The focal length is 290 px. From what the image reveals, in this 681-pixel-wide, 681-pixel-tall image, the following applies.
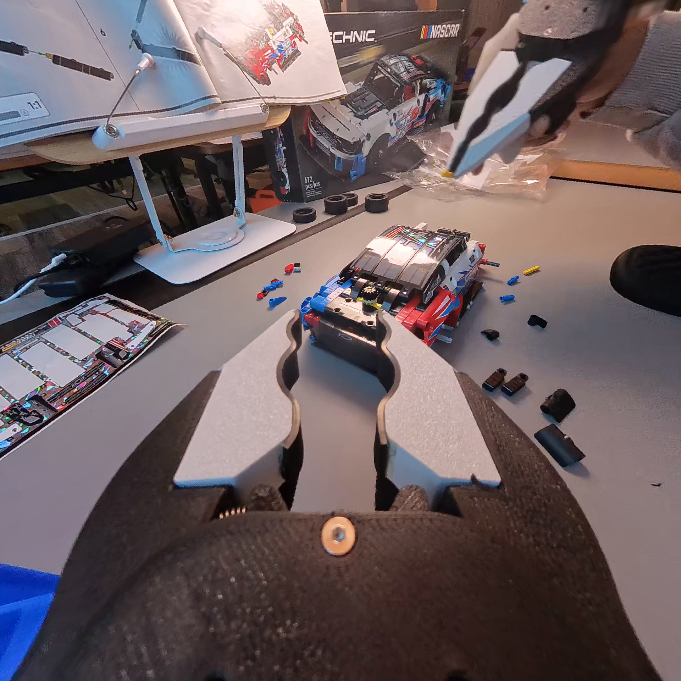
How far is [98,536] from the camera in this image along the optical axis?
0.174 ft

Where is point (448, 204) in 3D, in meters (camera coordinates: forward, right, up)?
(0.534, 0.202, 0.255)

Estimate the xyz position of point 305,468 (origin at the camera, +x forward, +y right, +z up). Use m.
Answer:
(0.190, -0.023, -0.085)

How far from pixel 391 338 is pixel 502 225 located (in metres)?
0.45

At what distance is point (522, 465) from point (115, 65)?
1.494 feet

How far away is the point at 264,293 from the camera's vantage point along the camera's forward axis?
0.34m

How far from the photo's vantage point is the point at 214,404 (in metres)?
0.08

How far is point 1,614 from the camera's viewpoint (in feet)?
0.34

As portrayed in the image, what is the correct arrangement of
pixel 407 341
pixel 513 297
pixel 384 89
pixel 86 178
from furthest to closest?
1. pixel 86 178
2. pixel 384 89
3. pixel 513 297
4. pixel 407 341

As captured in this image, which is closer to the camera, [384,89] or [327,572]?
[327,572]

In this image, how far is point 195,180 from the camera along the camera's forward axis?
314.1cm

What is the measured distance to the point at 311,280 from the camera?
0.36 m

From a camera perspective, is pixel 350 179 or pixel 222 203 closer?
pixel 350 179

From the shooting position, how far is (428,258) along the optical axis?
0.812 feet

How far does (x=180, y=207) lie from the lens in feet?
5.51

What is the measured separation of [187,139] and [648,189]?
2.476 ft

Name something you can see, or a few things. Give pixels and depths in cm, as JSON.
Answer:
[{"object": "lego car", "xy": [398, 283], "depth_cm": 24.1}, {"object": "grey tabletop", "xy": [184, 362], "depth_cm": 27.1}]

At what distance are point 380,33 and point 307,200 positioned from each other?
292mm
